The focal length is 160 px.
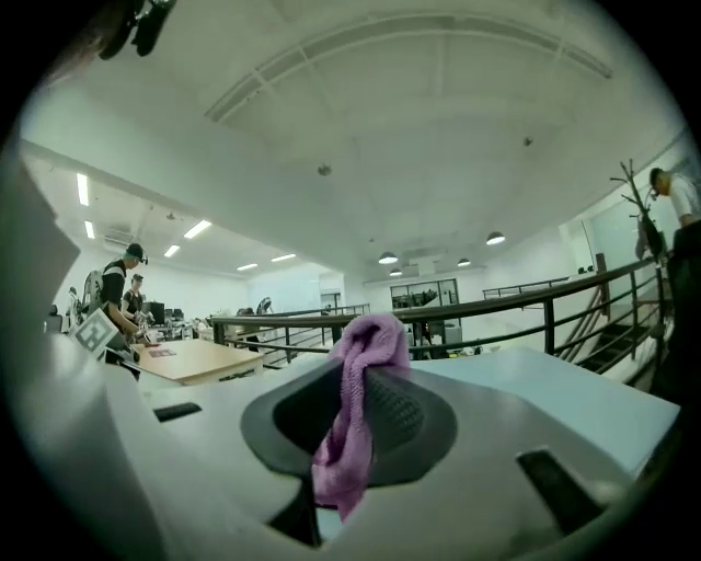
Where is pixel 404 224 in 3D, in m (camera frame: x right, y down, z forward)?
(1.443, -1.423, 4.294)

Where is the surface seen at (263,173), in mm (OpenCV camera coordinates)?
(-1346, -1558, 2102)

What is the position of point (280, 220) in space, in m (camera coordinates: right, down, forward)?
(-1.181, -0.920, 2.551)

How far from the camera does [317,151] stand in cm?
224.4

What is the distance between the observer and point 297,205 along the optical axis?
9.315 feet

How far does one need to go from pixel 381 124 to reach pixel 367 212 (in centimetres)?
205.4

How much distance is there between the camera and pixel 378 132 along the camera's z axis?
6.470 feet

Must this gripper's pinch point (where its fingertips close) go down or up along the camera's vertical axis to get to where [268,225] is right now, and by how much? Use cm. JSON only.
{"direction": "up", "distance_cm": 83.9}

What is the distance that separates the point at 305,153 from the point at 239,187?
117.8 centimetres

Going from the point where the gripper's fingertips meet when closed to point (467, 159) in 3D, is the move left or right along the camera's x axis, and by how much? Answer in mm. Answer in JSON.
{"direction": "right", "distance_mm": 2116}

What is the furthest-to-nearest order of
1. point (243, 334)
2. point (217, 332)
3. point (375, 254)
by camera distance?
point (375, 254)
point (243, 334)
point (217, 332)

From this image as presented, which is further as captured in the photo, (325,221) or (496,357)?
(325,221)

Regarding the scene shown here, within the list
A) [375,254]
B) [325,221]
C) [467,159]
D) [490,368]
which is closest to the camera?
[490,368]

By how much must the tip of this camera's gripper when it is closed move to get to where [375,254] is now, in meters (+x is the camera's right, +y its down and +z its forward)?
(0.838, -0.817, 5.736)

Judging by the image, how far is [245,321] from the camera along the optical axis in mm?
1329

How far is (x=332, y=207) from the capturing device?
3561mm

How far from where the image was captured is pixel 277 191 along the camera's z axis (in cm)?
239.0

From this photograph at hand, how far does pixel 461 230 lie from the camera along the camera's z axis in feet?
14.700

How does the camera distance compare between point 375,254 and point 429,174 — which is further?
point 375,254

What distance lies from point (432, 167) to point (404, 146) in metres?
0.734

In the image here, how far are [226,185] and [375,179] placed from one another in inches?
97.75

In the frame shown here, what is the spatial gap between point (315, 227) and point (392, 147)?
83.73 inches

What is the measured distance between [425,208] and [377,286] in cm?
397.1

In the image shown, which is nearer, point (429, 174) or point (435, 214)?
point (429, 174)

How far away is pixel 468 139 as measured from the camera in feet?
6.279

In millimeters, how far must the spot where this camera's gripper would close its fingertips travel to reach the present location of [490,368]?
789

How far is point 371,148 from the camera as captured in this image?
7.382ft
